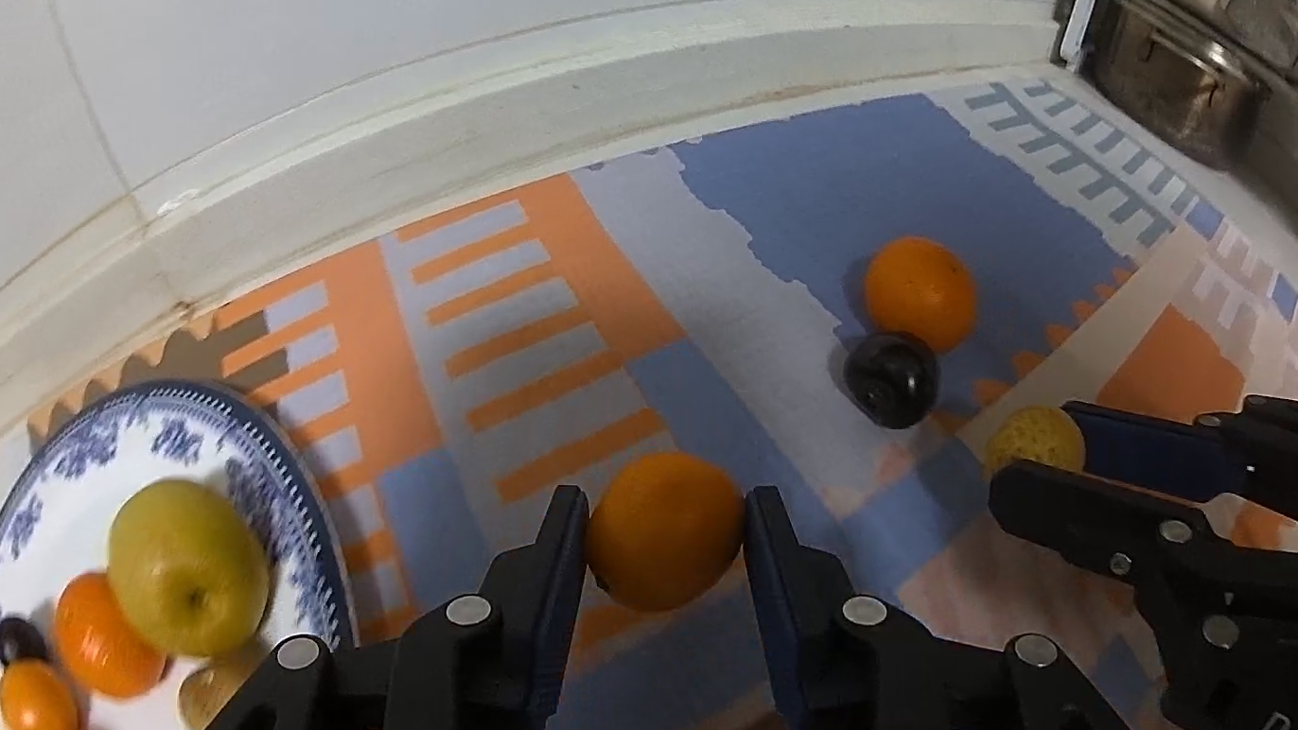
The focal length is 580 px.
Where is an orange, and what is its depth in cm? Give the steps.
Position in the image: (663, 530)
Opposite edges: (621, 602), (708, 463)
Size in the image = √((708 - 621)² + (602 - 463)²) = 164 px
Physical size ≈ 3.4 cm
Depth = focal length · physical size / size in the image = 580 · 3.4 / 164 = 12.0 cm
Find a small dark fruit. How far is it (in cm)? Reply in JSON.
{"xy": [889, 372], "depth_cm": 15.8}
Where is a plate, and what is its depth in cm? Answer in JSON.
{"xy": [175, 431], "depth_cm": 14.9}
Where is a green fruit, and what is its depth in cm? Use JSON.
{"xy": [190, 581], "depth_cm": 9.5}
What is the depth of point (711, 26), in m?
0.268
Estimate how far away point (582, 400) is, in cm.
17.7
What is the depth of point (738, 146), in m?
0.268
